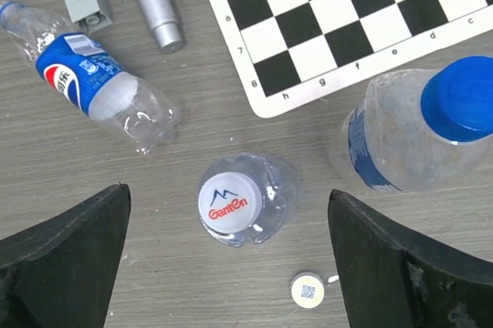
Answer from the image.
the Pepsi bottle located at (91, 79) to the loose white cap located at (308, 290) straight line: 0.273 metres
true width of the loose white cap located at (308, 290): 0.030 metres
distance from camera to the loose white cap located at (308, 290): 0.355 metres
distance from camera to the Pepsi bottle located at (91, 79): 0.356 metres
